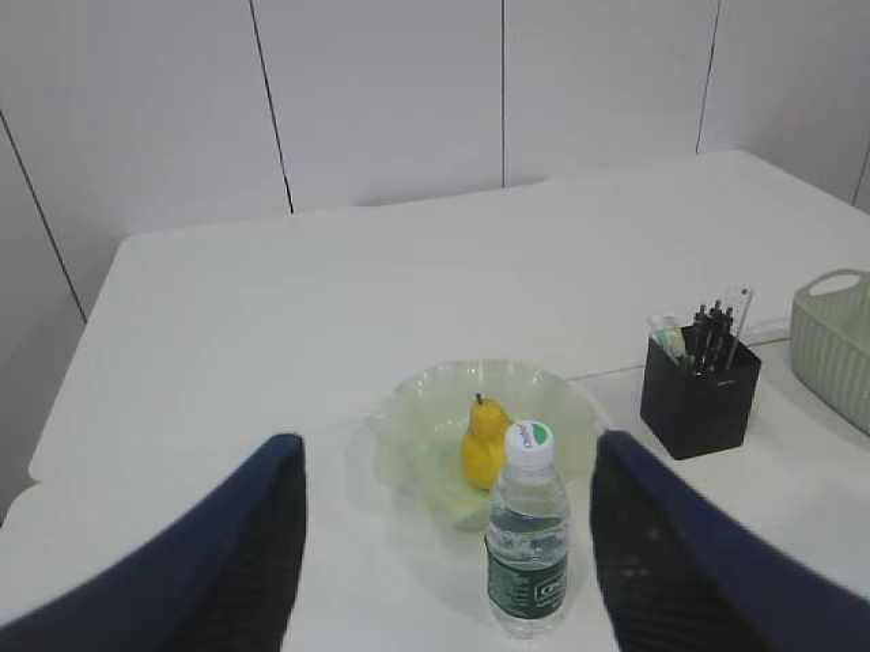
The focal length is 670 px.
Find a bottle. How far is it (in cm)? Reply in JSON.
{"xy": [528, 537], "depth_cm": 45.4}
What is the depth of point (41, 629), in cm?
6.3
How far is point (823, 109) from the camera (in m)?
1.339
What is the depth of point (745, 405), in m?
0.639
